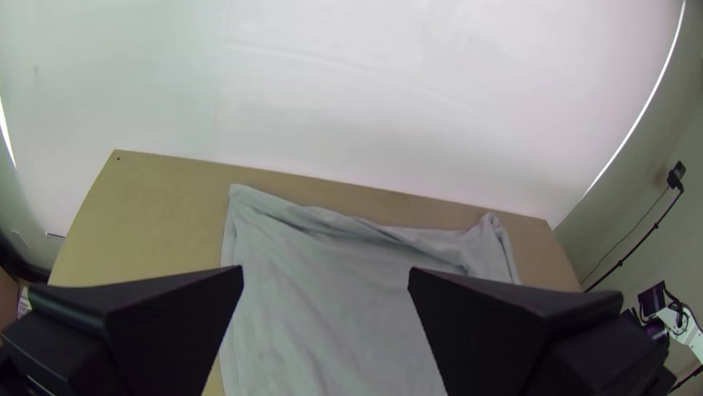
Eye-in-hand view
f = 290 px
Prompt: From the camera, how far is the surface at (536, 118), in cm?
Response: 56 centimetres.

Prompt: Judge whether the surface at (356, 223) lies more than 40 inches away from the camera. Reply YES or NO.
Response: NO.

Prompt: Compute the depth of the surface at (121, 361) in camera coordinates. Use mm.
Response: 36 millimetres.

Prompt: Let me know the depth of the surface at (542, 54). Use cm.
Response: 44 centimetres.

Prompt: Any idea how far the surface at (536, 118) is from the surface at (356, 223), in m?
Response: 0.50 metres.

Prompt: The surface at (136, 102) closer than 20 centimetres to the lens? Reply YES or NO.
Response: NO.

